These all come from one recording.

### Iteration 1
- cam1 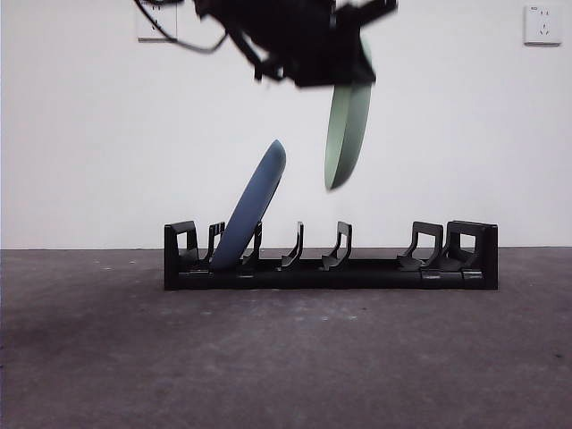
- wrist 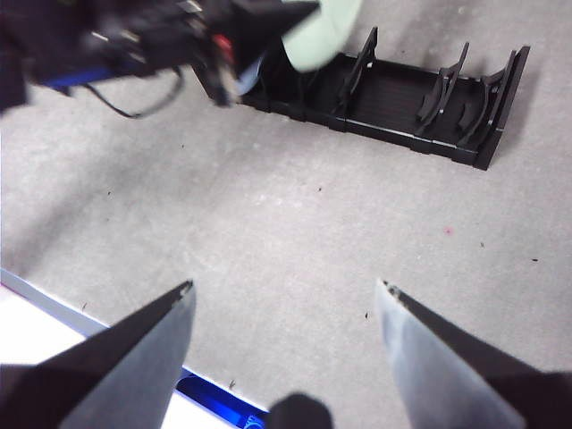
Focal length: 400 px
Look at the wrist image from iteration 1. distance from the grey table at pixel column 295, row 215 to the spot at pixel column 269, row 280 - 9cm
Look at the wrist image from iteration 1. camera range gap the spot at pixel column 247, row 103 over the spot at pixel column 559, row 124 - 10cm

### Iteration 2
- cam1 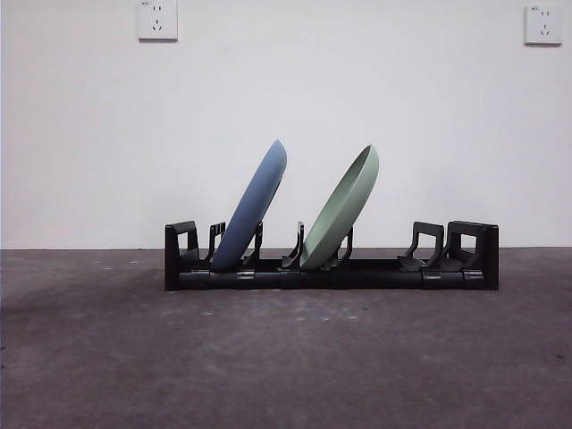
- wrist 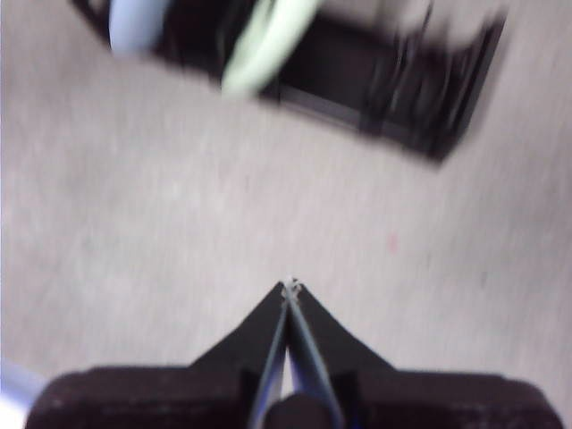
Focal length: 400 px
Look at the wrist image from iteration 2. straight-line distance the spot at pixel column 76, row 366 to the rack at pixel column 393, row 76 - 42cm
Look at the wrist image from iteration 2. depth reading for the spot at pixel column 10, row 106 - 46cm
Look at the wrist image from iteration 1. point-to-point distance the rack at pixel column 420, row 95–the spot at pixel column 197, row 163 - 31cm
